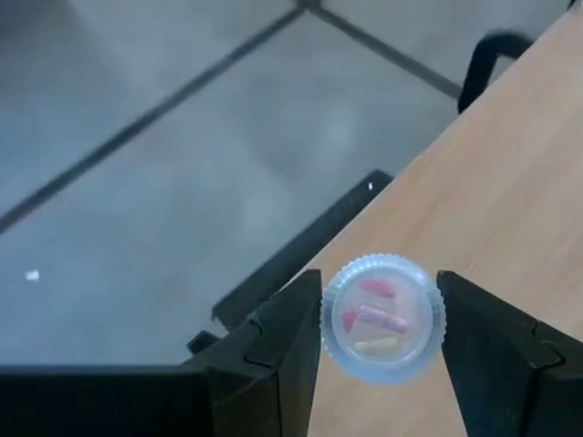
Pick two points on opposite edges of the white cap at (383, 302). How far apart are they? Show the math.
True span: about 3.2 cm
Edges: (383, 254), (383, 382)
Span in pixels = 382 - 254 = 128 px
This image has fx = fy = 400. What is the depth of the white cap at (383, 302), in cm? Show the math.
Distance from the camera = focal length * true span / span in pixels = 400 * 3.2 / 128 = 10.0 cm
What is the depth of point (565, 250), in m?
0.238
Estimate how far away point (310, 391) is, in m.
0.085
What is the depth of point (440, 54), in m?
1.591
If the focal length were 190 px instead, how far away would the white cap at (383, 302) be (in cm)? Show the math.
Distance from the camera = focal length * true span / span in pixels = 190 * 3.2 / 128 = 4.8 cm
